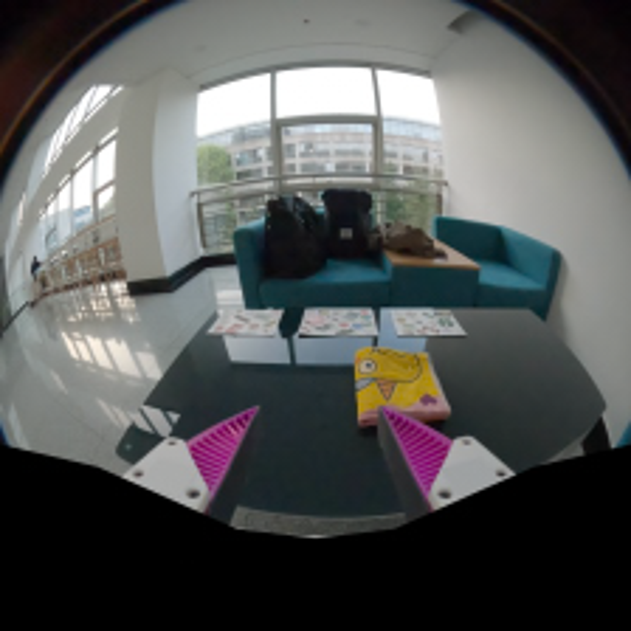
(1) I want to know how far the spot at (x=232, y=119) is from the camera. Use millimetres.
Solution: approx. 2326 mm
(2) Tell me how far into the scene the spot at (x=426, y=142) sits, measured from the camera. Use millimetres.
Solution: approx. 2208 mm
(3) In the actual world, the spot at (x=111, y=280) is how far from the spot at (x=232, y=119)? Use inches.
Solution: approx. 132.6 in
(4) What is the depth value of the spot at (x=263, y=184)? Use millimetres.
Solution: approx. 2744 mm
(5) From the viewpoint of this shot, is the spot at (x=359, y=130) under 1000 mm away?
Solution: no
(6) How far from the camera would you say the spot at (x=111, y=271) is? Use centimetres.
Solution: approx. 313.3 cm
